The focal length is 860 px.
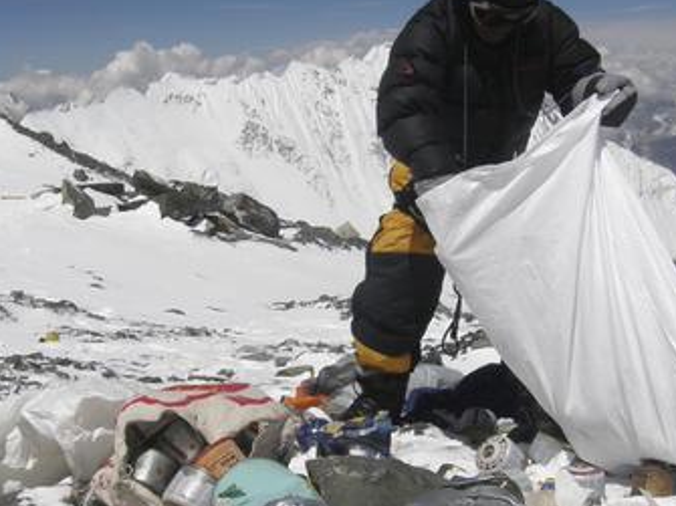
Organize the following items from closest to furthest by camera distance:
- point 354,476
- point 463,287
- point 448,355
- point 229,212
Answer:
point 354,476 → point 463,287 → point 448,355 → point 229,212

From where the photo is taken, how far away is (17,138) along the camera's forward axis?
2811 cm

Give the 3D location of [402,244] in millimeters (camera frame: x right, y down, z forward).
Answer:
(354, -44, 4646)

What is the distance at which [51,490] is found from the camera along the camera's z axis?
4.42m

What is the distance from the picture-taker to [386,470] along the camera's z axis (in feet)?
11.7

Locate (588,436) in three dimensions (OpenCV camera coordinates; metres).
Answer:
(1.20, 0.88, 4.03)

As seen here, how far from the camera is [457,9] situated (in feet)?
14.5

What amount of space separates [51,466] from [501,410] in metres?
2.52

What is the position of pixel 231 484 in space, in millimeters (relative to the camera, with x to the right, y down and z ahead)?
(-434, 947, 3495)

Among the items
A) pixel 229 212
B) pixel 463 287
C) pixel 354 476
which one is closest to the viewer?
pixel 354 476

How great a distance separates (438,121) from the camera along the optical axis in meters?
4.53

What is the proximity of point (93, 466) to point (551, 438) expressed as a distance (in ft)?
7.84

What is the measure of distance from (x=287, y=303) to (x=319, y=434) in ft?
34.0

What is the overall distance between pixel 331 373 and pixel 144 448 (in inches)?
85.9

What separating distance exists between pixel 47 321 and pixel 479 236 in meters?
7.92

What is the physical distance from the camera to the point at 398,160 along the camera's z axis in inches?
181

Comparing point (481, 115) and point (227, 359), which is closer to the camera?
point (481, 115)

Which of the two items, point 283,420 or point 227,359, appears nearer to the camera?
point 283,420

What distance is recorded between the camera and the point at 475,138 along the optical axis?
15.7ft

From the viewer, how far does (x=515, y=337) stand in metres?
4.11

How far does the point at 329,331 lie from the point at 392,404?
6.85 metres

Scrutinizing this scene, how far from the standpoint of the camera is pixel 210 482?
11.9 feet

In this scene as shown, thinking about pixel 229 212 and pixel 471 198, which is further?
pixel 229 212
